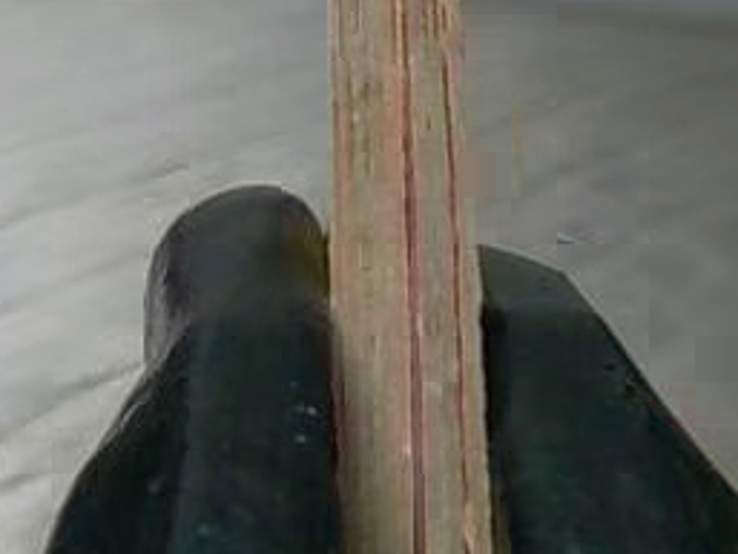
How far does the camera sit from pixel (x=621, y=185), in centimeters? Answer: 107
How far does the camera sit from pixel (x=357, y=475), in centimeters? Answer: 7
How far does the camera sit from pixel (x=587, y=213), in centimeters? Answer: 101
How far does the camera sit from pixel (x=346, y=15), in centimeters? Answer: 10
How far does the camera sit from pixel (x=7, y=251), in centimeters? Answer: 82
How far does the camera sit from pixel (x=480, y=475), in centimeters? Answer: 7
